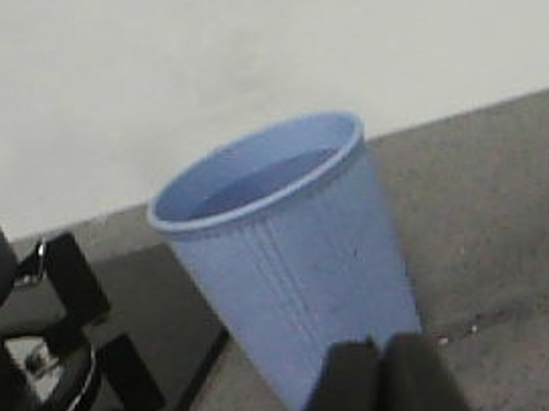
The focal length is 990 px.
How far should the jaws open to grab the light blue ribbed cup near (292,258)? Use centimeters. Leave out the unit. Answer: 7.0
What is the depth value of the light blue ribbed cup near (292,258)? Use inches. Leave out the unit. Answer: 12.6
